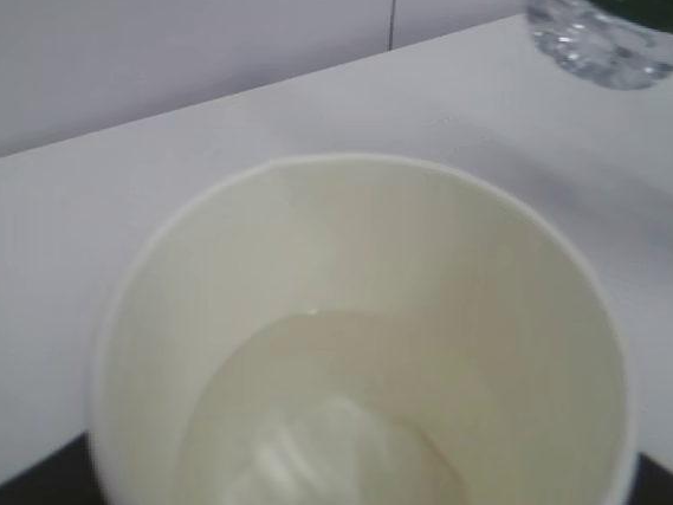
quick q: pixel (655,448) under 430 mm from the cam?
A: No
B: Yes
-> B
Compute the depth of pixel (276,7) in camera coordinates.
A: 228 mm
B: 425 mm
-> B
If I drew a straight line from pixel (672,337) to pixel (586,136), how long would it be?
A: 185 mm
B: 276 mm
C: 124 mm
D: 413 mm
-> A
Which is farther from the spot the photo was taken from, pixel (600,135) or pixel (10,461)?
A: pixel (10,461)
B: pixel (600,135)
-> B
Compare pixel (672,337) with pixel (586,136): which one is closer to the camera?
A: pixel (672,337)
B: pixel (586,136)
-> A
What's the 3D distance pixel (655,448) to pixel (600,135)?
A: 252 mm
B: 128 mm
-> A
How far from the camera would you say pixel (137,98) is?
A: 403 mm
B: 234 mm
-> A
